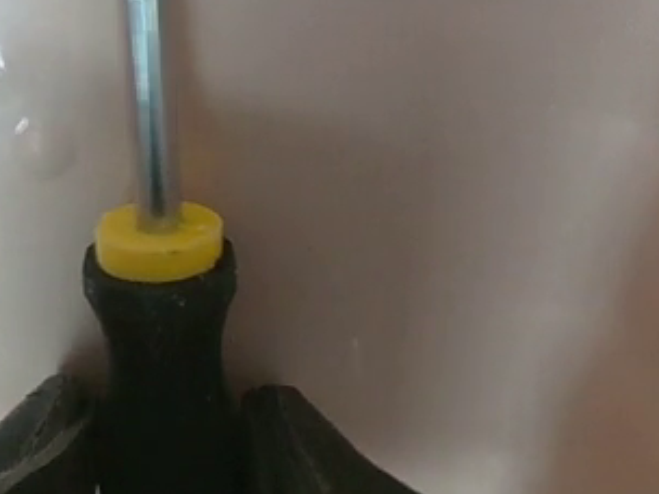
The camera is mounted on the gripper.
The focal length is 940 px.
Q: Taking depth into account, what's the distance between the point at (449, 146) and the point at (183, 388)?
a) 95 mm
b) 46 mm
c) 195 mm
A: b
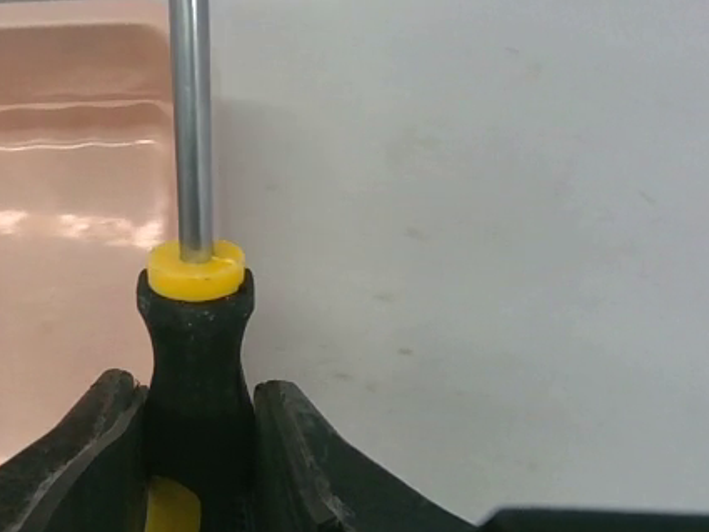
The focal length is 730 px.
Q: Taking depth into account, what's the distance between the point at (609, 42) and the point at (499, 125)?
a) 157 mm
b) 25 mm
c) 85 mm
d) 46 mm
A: c
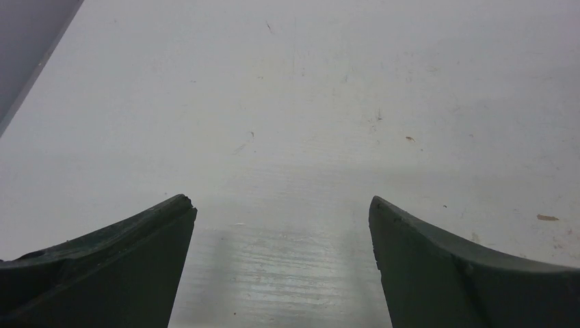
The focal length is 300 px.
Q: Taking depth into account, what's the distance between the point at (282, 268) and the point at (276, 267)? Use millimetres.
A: 4 mm.
